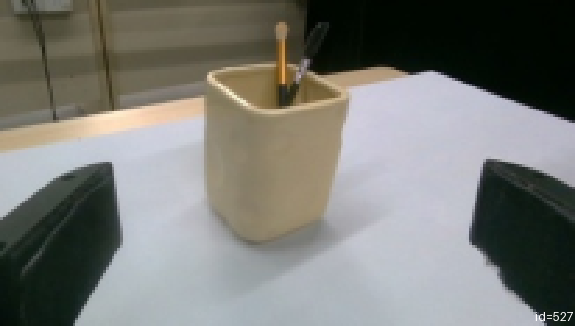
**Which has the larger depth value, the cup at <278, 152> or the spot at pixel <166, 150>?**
the spot at pixel <166, 150>

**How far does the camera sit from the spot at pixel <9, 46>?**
approximately 111cm

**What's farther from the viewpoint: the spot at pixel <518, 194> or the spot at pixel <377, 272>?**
the spot at pixel <377, 272>

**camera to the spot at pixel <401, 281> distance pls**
approximately 27cm

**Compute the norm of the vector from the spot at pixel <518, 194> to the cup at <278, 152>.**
approximately 16cm

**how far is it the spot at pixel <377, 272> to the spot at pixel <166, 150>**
approximately 23cm

